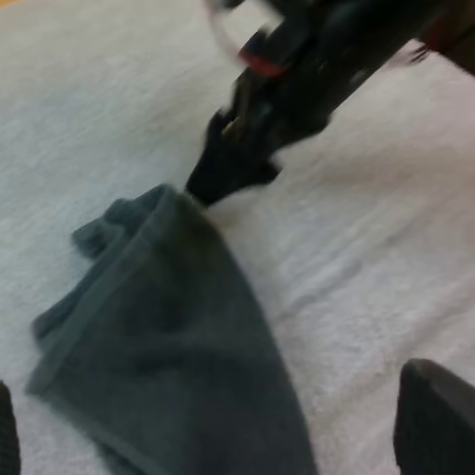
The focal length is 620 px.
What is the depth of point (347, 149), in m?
0.538
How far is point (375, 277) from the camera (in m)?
0.462
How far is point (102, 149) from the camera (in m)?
0.508
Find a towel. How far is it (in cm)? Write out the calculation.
Pixel: (169, 363)
Endpoints: (50, 405), (264, 318)
Apparent span = √((264 − 50)² + (405 − 318)²) = 231 px
Actual span ≈ 15.0 cm
Depth = focal length × actual span / apparent span = 620 × 15.0 / 231 = 40.3 cm
